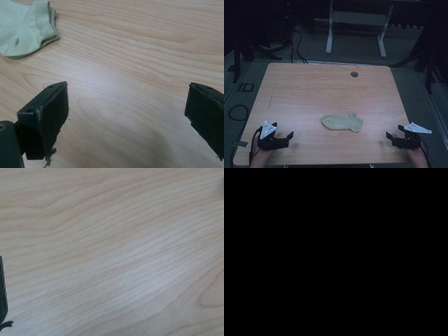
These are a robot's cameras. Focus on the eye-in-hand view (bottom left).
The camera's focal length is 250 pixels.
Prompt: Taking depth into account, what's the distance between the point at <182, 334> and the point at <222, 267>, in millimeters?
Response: Best guess: 60 millimeters.

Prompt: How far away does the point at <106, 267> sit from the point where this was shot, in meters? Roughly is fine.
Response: 0.15 meters or so.

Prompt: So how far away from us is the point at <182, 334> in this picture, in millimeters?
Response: Somewhere near 131 millimeters.

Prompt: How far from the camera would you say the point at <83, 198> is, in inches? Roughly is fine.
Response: It's about 8 inches away.

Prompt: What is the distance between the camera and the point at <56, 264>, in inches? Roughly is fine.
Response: Roughly 6 inches from the viewpoint.

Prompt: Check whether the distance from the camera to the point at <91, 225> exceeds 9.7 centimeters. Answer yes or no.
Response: yes

